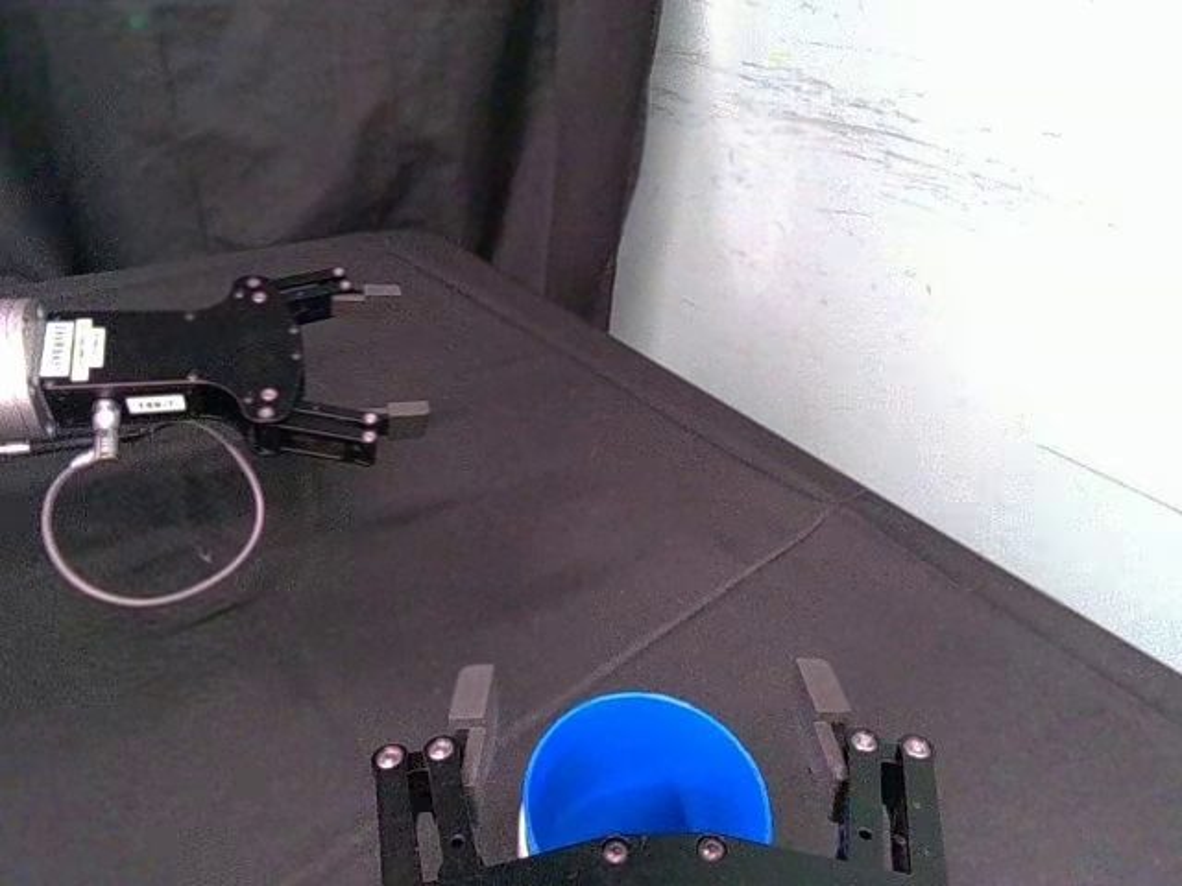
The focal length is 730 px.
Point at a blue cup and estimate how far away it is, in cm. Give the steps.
Position in the image: (634, 761)
Edges: (525, 776), (755, 764)
Size in pixels = sqrt((755 - 525)**2 + (776 - 764)**2) = 230 px
Real size ~ 7.4 cm
Depth = focal length * real size / size in pixels = 730 * 7.4 / 230 = 23.5 cm
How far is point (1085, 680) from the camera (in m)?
0.363
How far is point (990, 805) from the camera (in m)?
0.304
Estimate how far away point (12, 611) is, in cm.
34.0
